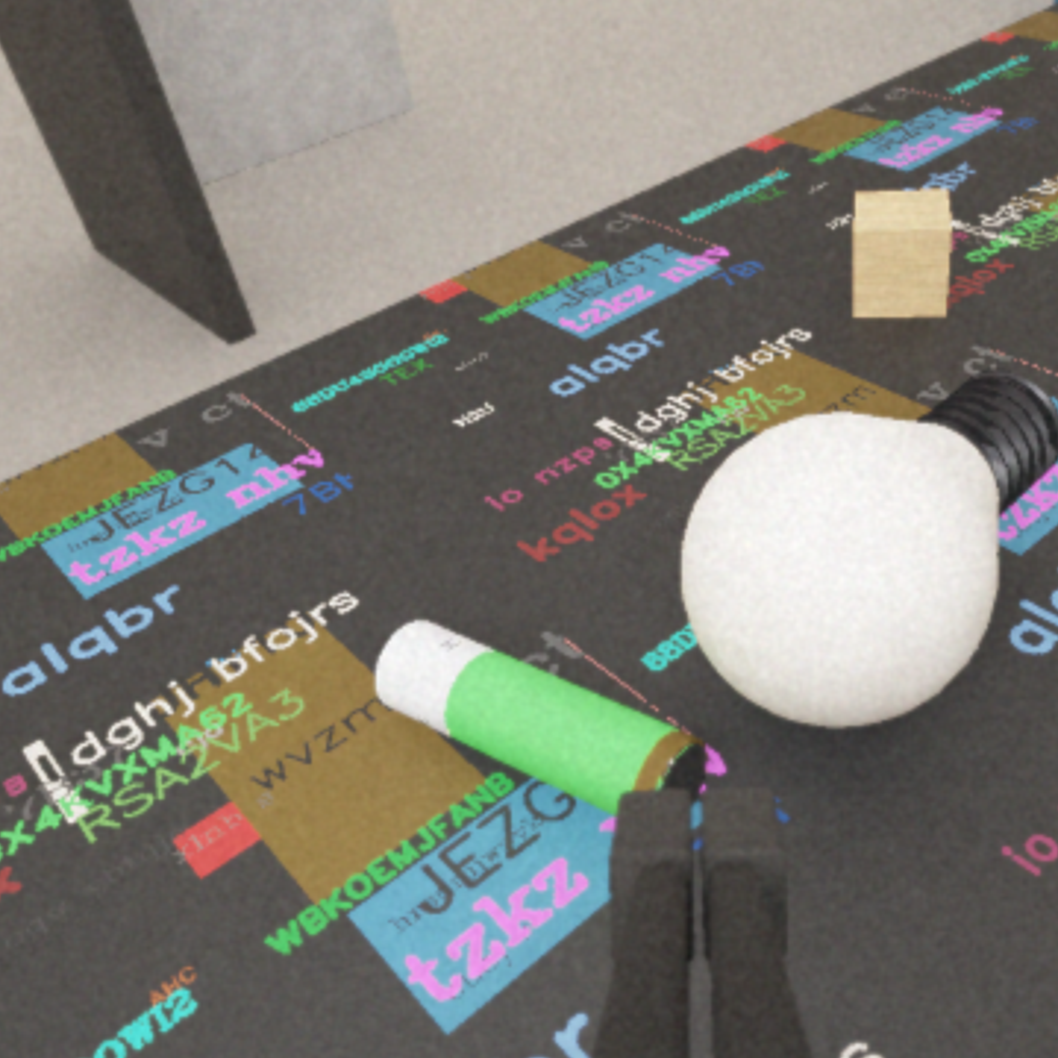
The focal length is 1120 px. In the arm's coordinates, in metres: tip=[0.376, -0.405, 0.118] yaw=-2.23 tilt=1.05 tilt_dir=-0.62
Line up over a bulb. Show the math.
Bulb: pixel (862, 551)
Where the gripper would land if lowered vertically: (723, 1029)
Error right in the image ≈ 0.027 m
Error up in the image ≈ 0.052 m
Image right, in the arm's axes = (cos(yaw), sin(yaw)) = (cos(-2.23), sin(-2.23)) = (-0.612, -0.790)
Image up, in the arm's axes = (-sin(yaw), cos(yaw)) = (0.790, -0.612)
Move = error right · image right + error up · image up = 0.027 · (-0.612, -0.790) + 0.052 · (0.790, -0.612) = (0.025, -0.053) m
Goal = tip + move = (0.376, -0.405) + (0.025, -0.053) = (0.401, -0.458) m
Length of the move = √(0.025² + (-0.053)²) = 0.059 m
Already lined up (within 0.02 m)? 0.059 ≥ 0.02, so no
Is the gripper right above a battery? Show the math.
Battery: pixel (536, 718)
Where the gripper would land if lowered vertically: (723, 1029)
Error right in the image ≈ -0.031 m
Error up in the image ≈ 0.051 m
Image right, in the arm's axes = (cos(yaw), sin(yaw)) = (cos(-2.23), sin(-2.23)) = (-0.612, -0.790)
Image up, in the arm's axes = (-sin(yaw), cos(yaw)) = (0.790, -0.612)
Move = error right · image right + error up · image up = -0.031 · (-0.612, -0.790) + 0.051 · (0.790, -0.612) = (0.059, -0.007) m
Goal = tip + move = (0.376, -0.405) + (0.059, -0.007) = (0.435, -0.412) m
Length of the move = √(0.059² + (-0.007)²) = 0.059 m
Lined up (within 0.02 m)? 0.059 ≥ 0.02, so no
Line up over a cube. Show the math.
Cube: pixel (900, 254)
Where the gripper would land if lowered vertically: (723, 1029)
Error right in the image ≈ 0.058 m
Error up in the image ≈ 0.214 m
Image right, in the arm's axes = (cos(yaw), sin(yaw)) = (cos(-2.23), sin(-2.23)) = (-0.612, -0.790)
Image up, in the arm's axes = (-sin(yaw), cos(yaw)) = (0.790, -0.612)
Move = error right · image right + error up · image up = 0.058 · (-0.612, -0.790) + 0.214 · (0.790, -0.612) = (0.134, -0.177) m
Goal = tip + move = (0.376, -0.405) + (0.134, -0.177) = (0.510, -0.582) m
Length of the move = √(0.134² + (-0.177)²) = 0.222 m
Already lined up (within 0.02 m)? 0.222 ≥ 0.02, so no
